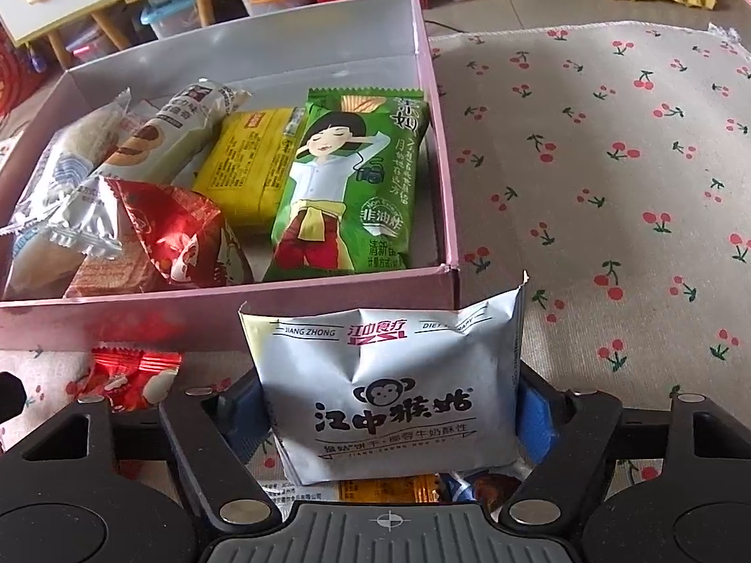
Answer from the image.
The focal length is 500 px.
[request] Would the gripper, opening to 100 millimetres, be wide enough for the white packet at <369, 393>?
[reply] yes
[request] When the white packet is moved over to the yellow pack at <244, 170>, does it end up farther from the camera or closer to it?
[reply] farther
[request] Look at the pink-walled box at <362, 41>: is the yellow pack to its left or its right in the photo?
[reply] left
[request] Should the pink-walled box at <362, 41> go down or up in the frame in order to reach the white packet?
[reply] down
